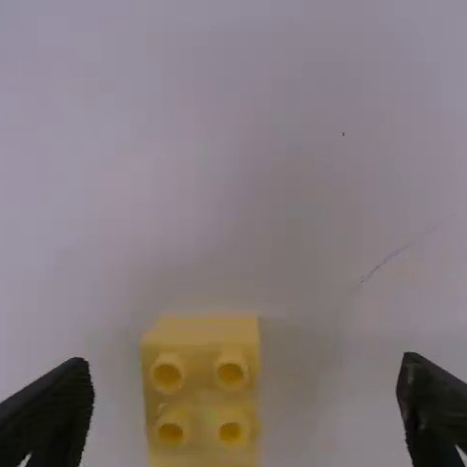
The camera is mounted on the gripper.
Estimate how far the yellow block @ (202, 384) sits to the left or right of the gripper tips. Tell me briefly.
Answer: From here, 1.0 cm left.
